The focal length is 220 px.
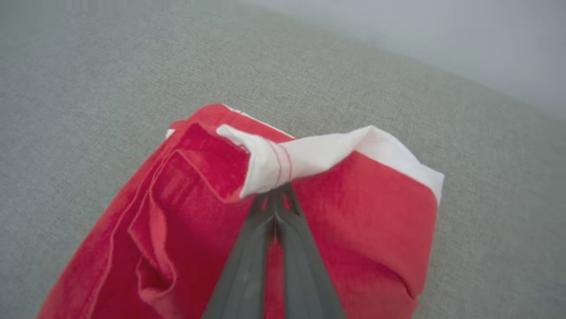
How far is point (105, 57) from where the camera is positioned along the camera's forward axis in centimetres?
21.2

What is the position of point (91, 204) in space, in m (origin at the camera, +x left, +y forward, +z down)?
(0.146, 0.160, 0.021)

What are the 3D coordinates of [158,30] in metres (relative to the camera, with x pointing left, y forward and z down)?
(0.137, 0.230, -0.159)

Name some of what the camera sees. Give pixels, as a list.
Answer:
- garment (353,208)

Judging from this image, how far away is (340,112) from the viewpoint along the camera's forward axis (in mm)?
189

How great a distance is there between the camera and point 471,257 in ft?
0.473

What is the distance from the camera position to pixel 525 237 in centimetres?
14.9

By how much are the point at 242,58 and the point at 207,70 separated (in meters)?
0.037

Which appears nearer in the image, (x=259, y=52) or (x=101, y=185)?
(x=101, y=185)

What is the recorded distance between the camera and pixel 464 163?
0.563 ft

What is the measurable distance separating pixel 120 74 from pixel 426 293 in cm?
31.1

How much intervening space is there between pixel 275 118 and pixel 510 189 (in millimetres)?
197

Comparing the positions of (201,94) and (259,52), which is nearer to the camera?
(201,94)

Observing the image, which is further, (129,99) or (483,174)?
(129,99)

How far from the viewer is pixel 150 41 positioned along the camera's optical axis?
0.727 feet

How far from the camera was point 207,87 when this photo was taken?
0.646 ft

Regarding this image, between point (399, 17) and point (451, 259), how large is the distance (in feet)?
1.166

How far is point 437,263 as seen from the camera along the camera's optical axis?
0.143 m
